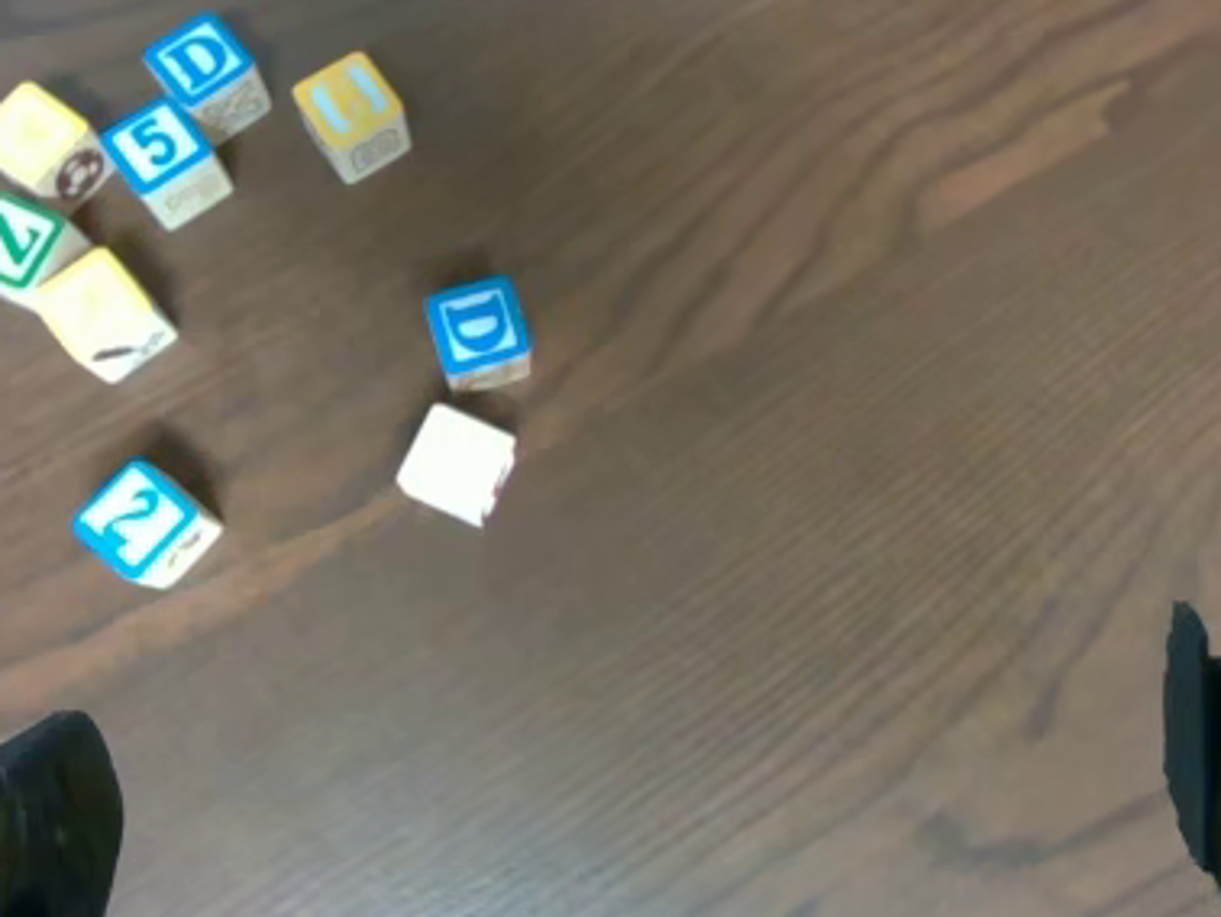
A straight line from the pale yellow-faced cube at <37, 140> to the blue-faced cube at <146, 524> would be 15.0 cm long.
The real width of the blue-faced cube at <146, 524> is roughly 3.9 cm.
In this image, the depth of the pale yellow-faced cube at <37, 140> is roughly 37.7 cm.
